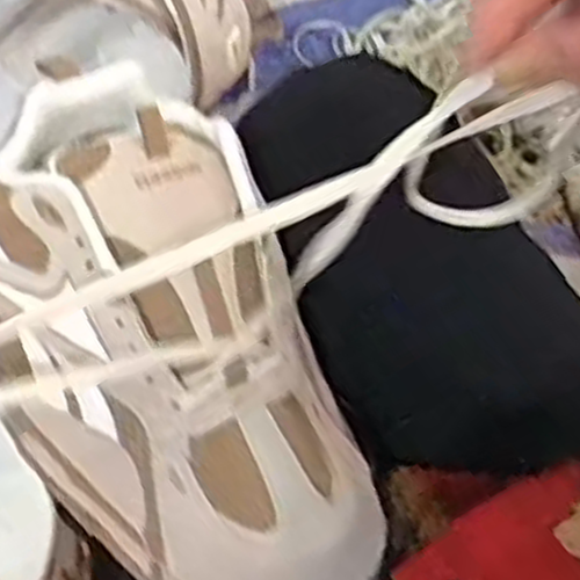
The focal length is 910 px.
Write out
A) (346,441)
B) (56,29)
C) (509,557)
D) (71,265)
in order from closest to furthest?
(509,557)
(71,265)
(346,441)
(56,29)

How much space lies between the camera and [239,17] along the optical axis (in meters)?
0.762

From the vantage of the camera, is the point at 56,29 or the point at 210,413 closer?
the point at 210,413

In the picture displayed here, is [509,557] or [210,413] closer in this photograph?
[509,557]

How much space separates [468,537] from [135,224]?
0.188m

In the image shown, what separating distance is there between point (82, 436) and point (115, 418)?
0.022 meters

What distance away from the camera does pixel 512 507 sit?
0.352m

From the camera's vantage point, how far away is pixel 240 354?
42.3cm

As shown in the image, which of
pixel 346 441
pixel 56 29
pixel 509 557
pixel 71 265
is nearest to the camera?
pixel 509 557

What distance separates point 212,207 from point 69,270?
74 millimetres

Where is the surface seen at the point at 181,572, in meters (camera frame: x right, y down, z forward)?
(-0.049, 0.124, 0.419)

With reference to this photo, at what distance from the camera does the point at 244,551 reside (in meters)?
0.406

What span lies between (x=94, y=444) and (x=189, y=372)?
60 millimetres

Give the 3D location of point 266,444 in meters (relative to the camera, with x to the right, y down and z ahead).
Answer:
(-0.011, 0.068, 0.413)

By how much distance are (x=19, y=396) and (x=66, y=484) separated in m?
0.049

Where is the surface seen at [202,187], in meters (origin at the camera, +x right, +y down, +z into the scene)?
(-0.042, -0.049, 0.430)

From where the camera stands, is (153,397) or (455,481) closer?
(153,397)

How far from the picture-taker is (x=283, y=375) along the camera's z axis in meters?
0.435

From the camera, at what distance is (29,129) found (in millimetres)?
444

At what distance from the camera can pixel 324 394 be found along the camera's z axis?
0.466 metres

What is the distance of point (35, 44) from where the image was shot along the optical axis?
2.619ft

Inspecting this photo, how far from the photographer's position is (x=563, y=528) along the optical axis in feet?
1.119

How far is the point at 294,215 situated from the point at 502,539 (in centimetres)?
14.1
